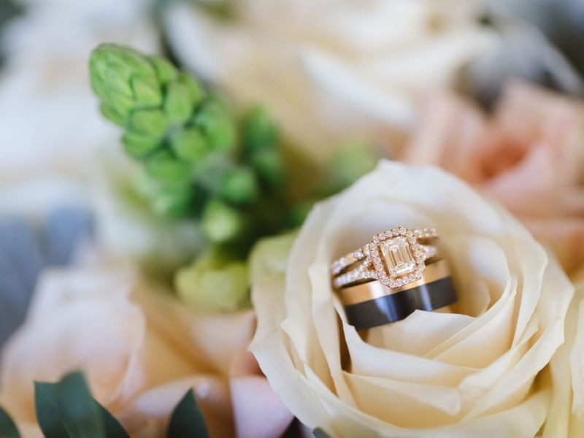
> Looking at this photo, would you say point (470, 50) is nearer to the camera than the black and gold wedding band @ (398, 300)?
no
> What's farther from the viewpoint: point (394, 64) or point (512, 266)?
Point (394, 64), by depth.
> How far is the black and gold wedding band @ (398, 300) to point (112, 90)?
roughly 6.7 centimeters
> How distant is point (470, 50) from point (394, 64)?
About 2.1 centimeters.
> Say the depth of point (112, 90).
16.5 centimeters, roughly.
